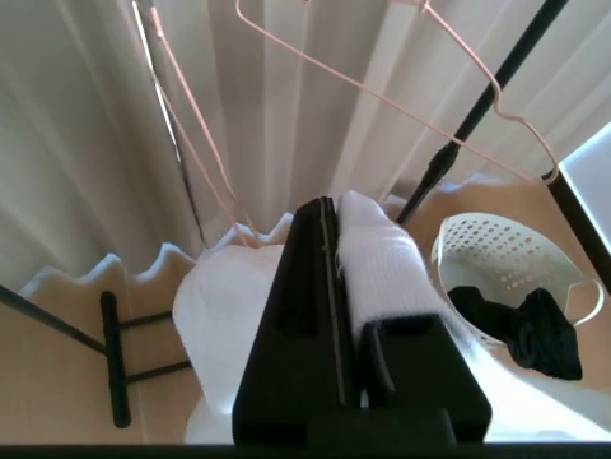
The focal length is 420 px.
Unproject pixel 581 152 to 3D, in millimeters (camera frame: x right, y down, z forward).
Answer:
(1023, -287, 1548)

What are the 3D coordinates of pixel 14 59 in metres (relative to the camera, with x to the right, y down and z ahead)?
(-0.431, -0.252, 0.613)

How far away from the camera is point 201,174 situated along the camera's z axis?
0.982 metres

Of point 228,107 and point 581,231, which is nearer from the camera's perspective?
point 228,107

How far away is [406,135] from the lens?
1131mm

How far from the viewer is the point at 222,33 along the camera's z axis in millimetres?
708

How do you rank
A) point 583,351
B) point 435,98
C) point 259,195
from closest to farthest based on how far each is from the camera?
1. point 435,98
2. point 259,195
3. point 583,351

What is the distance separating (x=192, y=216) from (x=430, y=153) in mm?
737

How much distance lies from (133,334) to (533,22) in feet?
4.160

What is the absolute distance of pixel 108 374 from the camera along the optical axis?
3.952 ft

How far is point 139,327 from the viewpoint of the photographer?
129.7cm

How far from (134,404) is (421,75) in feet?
3.827

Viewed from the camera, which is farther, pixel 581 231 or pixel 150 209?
pixel 581 231

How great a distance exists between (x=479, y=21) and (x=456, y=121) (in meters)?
0.373

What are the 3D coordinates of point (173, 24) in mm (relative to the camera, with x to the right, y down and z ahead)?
(-205, -318, 646)

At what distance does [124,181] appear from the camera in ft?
3.189

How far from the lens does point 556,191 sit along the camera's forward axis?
66.12 inches

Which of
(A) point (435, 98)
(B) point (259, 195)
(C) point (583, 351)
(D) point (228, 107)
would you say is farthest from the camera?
(C) point (583, 351)

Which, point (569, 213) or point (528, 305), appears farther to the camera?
point (569, 213)

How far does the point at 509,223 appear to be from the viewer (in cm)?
125.3

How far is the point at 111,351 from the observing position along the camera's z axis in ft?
4.007

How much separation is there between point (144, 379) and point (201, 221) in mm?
508

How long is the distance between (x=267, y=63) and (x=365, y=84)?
0.721 feet
